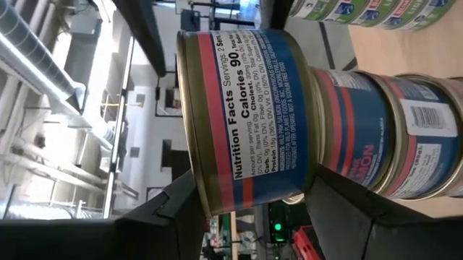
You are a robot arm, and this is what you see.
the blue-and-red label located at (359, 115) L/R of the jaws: Right.
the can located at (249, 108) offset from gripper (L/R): Left: 0.2 in.
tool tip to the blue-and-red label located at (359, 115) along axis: 0.4 in.
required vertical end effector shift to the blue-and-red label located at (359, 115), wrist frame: Up: 1.0 in.
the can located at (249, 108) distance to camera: 3.2 in.
